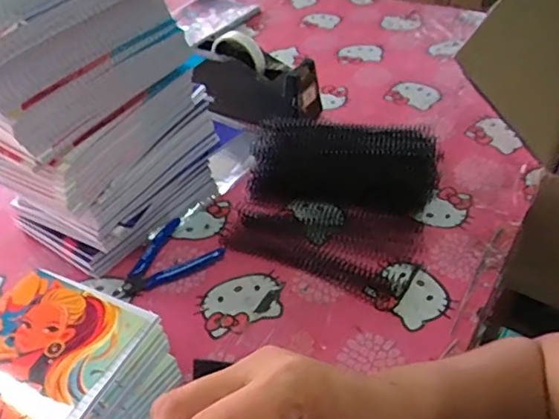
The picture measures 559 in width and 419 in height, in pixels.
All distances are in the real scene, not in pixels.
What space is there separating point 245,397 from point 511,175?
0.585m

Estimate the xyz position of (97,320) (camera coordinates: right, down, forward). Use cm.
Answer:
(-16.7, 10.2, 49.8)

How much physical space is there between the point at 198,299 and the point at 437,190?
0.319 m

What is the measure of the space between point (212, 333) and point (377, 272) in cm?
18.5

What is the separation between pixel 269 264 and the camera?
606mm

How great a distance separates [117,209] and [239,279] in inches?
5.97

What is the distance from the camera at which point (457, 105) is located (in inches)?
31.76

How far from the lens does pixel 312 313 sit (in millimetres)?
560

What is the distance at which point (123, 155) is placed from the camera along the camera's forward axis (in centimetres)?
57.1

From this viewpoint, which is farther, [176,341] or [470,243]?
[470,243]

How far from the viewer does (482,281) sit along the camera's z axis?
1.850 feet

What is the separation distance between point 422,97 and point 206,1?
0.537m

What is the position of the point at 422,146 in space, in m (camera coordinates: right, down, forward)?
(0.175, -0.077, 0.664)

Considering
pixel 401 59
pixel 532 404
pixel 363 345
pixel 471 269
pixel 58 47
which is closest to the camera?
pixel 532 404

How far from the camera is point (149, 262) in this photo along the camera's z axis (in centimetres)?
62.2

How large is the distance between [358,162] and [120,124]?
0.280 metres

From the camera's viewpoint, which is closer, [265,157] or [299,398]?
[299,398]

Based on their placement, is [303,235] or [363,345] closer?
[363,345]

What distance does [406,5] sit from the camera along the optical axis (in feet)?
3.598

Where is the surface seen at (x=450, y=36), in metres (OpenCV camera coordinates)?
(0.305, -0.310, 0.971)

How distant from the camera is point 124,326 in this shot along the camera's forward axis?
49.2cm

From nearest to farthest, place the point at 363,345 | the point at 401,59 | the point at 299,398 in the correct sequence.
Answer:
the point at 299,398
the point at 363,345
the point at 401,59

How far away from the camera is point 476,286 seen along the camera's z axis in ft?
1.835
